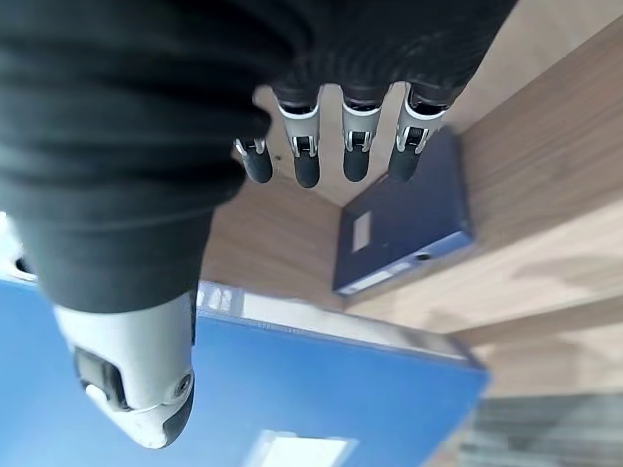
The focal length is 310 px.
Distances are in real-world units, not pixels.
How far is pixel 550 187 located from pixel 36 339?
0.522 metres

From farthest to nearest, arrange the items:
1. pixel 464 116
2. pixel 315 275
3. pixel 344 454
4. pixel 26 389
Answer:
pixel 315 275
pixel 464 116
pixel 344 454
pixel 26 389

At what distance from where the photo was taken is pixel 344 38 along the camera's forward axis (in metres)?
0.065

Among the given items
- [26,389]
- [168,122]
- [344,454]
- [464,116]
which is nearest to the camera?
[168,122]

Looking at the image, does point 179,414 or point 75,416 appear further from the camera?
point 75,416

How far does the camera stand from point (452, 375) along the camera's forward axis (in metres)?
0.193

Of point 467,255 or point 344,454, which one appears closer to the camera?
point 344,454

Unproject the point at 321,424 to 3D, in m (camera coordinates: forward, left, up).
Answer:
(0.185, -0.006, -0.114)

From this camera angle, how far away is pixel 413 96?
0.119m

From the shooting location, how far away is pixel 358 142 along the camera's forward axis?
6.19 inches

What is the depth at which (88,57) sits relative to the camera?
0.042 m

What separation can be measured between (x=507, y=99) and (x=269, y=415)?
58.5 cm

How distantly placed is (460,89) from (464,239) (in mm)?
396

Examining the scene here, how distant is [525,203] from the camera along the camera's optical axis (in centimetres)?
43.5

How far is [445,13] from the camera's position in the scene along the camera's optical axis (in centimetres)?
6.5

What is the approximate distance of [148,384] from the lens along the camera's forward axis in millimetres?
76

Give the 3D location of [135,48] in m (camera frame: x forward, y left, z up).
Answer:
(0.044, 0.025, 0.026)

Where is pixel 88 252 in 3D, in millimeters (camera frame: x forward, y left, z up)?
(56, 41, -3)

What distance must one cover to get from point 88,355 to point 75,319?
0.012 m

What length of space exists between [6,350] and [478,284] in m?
0.476

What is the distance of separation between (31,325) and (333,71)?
161 millimetres

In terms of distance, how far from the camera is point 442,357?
191 millimetres

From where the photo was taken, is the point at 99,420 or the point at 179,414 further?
the point at 99,420
